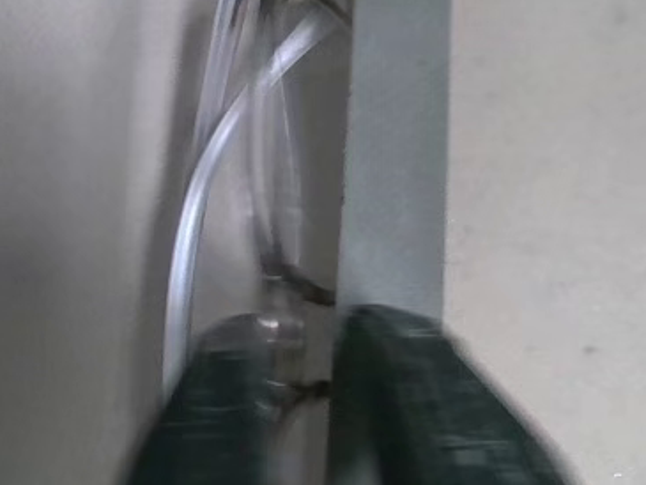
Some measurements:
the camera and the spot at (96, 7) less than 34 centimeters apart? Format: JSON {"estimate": true}
